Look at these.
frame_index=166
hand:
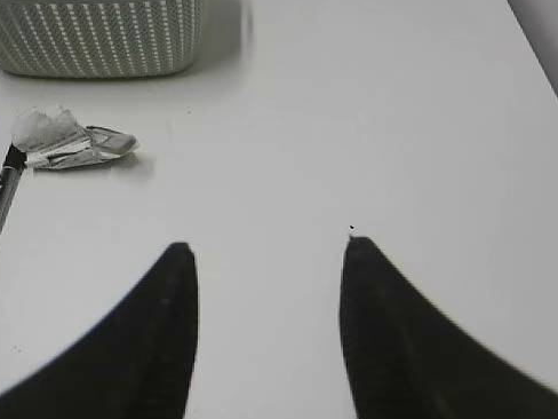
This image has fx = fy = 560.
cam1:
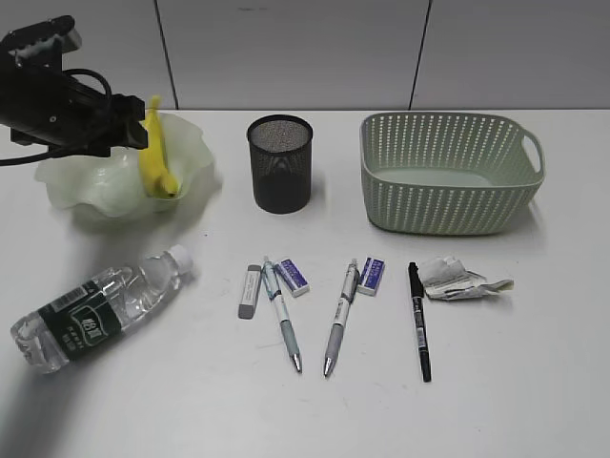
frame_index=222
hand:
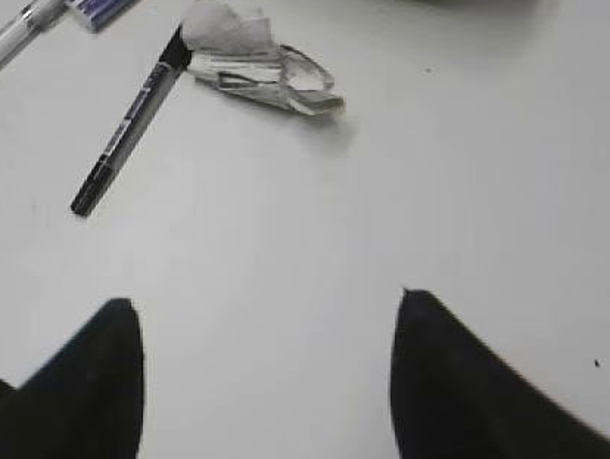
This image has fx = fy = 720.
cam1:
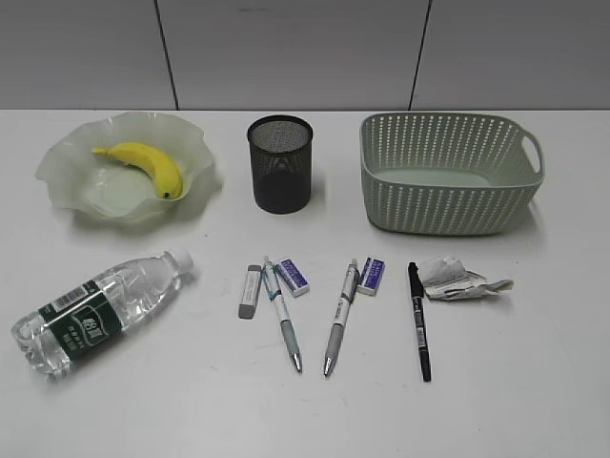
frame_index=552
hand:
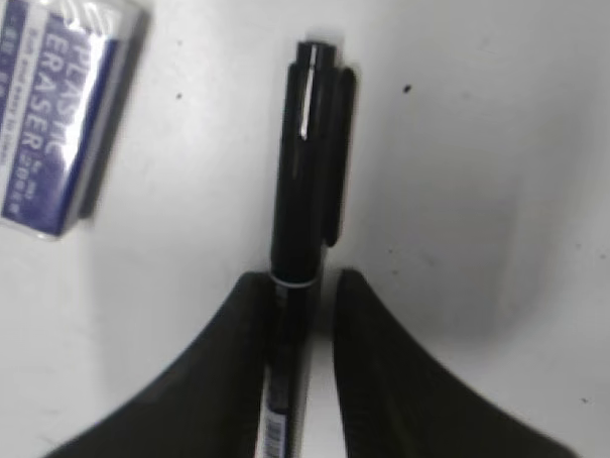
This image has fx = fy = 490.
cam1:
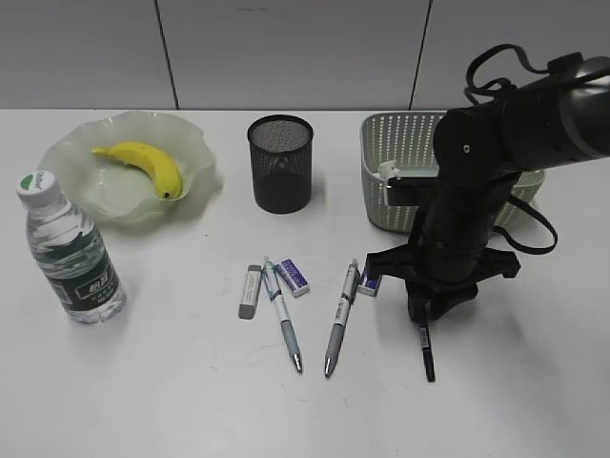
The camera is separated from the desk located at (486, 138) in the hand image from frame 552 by 10 cm.
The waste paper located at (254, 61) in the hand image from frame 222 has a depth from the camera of 35 cm.
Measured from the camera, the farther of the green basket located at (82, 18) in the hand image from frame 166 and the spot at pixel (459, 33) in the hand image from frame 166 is the spot at pixel (459, 33) in the hand image from frame 166.
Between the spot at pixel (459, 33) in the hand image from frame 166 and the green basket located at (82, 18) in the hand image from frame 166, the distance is 32 cm.
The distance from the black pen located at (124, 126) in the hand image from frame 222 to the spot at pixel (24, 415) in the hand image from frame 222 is 28 cm.
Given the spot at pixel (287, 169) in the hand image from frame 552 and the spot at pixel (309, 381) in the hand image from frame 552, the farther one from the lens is the spot at pixel (309, 381) in the hand image from frame 552.
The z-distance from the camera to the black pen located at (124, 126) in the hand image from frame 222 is 35 cm.
